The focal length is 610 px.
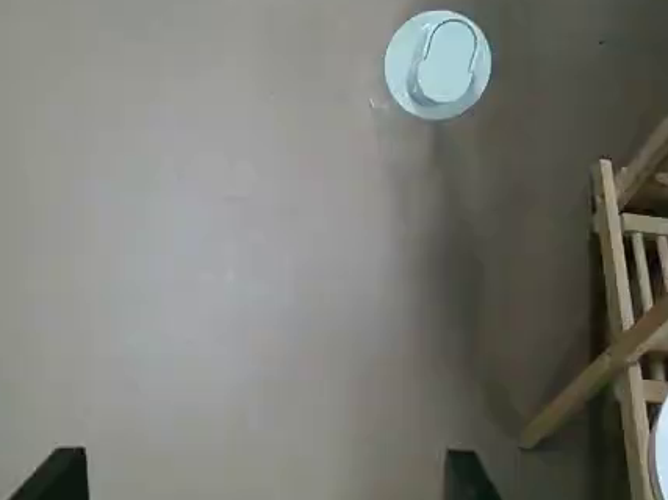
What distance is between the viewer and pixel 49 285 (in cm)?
61.0

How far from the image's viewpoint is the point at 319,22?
56.0 cm

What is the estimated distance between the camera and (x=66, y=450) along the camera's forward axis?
0.134 metres

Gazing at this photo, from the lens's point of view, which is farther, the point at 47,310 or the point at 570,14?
the point at 47,310

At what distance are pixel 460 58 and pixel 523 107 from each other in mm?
276

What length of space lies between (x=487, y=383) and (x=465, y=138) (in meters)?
0.252

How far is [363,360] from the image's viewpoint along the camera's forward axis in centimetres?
62.9

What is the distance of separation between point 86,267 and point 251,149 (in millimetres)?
209

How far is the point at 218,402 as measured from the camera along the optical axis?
0.637 metres

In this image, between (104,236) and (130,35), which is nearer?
(130,35)

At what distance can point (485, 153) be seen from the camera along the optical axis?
1.923ft

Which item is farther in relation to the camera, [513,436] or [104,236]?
[513,436]

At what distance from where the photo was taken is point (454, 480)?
0.419 feet

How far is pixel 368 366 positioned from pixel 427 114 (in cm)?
33.9

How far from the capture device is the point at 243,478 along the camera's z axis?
25.77 inches

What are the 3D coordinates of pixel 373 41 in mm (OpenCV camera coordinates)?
(35, -192, 564)

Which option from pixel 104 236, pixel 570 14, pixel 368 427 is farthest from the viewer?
pixel 368 427

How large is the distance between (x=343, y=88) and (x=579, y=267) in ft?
0.952

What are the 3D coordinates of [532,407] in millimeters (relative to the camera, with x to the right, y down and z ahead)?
(207, 164, 640)

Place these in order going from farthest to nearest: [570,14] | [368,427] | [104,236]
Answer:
[368,427]
[104,236]
[570,14]

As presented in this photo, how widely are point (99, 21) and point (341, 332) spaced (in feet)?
1.248

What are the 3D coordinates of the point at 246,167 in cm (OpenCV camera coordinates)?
(-8.5, -7.9, 58.7)

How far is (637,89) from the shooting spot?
0.575 metres
